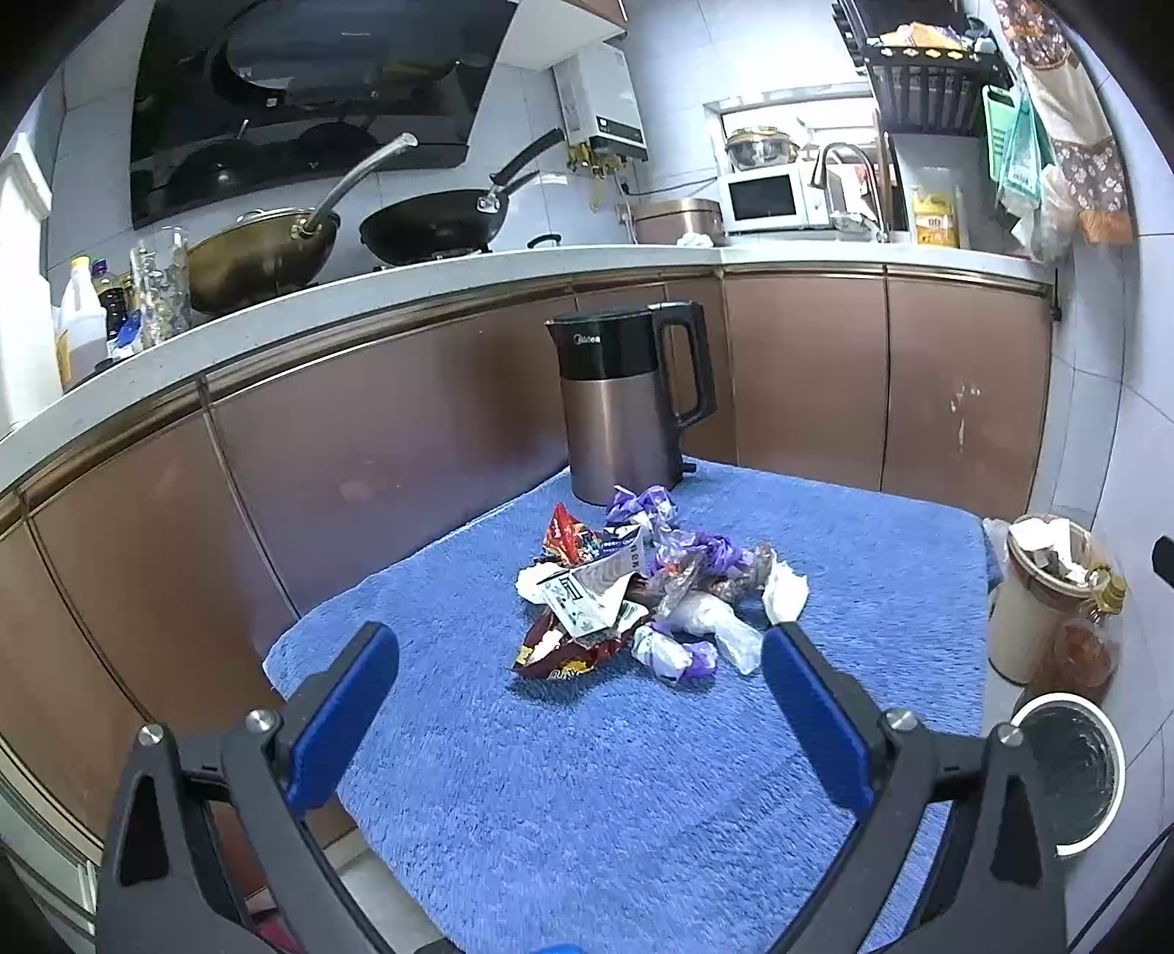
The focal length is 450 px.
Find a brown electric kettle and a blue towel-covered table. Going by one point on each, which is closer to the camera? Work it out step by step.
Brown electric kettle: pixel (632, 412), depth ≈ 53.5 cm
Blue towel-covered table: pixel (588, 793), depth ≈ 23.2 cm
Compare the depths: 23.2 < 53.5
Closer to the camera: blue towel-covered table
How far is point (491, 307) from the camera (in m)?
0.58
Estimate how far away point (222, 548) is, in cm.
36.2
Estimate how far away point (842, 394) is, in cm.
99.9
